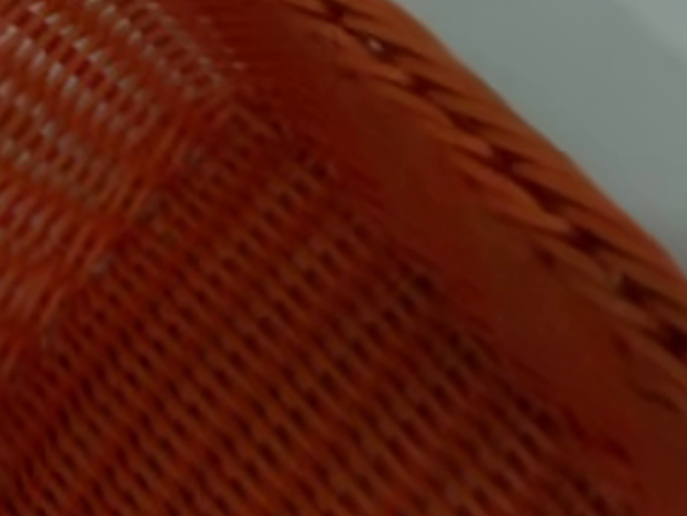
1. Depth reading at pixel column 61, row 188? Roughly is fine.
15in
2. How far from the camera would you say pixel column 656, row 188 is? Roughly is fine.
13in
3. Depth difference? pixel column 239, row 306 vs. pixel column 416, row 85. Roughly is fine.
4in
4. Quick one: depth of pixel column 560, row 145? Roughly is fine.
13in
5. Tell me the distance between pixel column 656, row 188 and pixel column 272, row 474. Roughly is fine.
5in
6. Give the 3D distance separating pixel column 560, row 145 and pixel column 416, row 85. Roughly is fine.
3in
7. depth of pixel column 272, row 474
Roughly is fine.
14in
